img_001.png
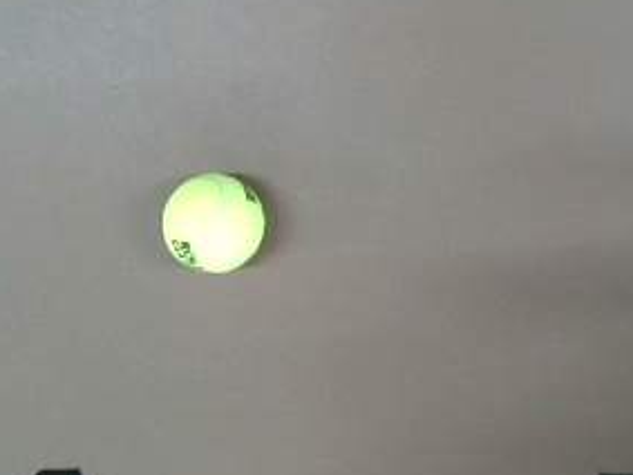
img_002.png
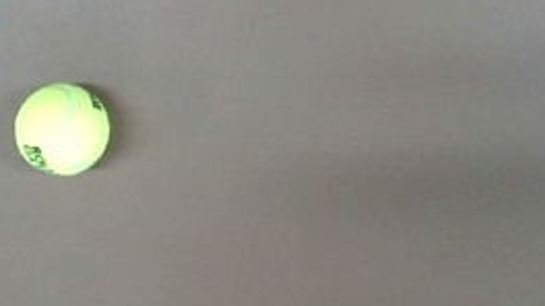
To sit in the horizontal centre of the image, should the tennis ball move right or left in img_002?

Right.

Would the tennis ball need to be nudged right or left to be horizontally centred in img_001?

Right.

